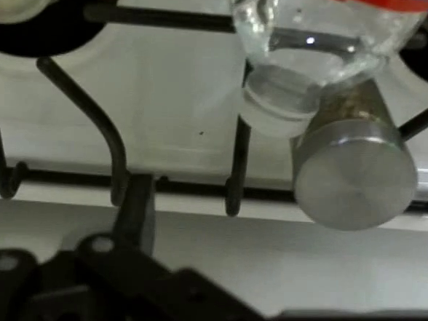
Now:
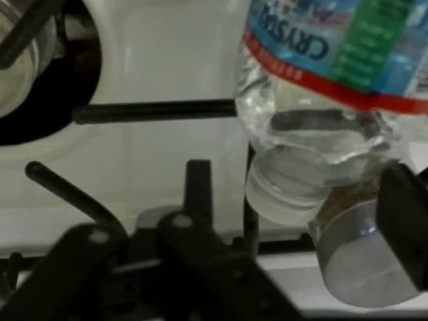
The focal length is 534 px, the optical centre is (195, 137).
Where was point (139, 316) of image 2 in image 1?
on the gripper
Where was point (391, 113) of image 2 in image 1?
[366, 6]
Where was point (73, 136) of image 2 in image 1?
[90, 53]
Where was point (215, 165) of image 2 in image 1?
[218, 105]
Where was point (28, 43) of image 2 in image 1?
out of view
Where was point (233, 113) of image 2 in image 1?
[231, 29]
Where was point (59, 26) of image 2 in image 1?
out of view
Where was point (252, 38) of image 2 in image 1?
out of view
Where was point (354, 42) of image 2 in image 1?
out of view
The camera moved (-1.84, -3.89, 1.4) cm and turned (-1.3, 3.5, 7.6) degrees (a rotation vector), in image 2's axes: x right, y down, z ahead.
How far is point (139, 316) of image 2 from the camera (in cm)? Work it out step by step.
In image 1: it moves with the camera, so can't triangulate
Depth: about 12.0 cm
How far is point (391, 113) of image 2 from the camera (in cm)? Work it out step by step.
In image 1: (366, 6)
Lens distortion: small
With the camera's turn undone = (366, 6) rotated by (1.3, -3.5, -7.6) degrees = (312, -24)
Disparity in y = -24 - 113 = -137 px
Pixels from centre = -24 - 137 = -161 px
Depth = (focal length * move down - pixels from centre * move ahead) / disparity = (534 * (-3.89) - (-161) * 1.4) / (-137) = (-2077.26 - (-225.4)) / (-137) = -1851.86 / (-137) = 13.5 cm
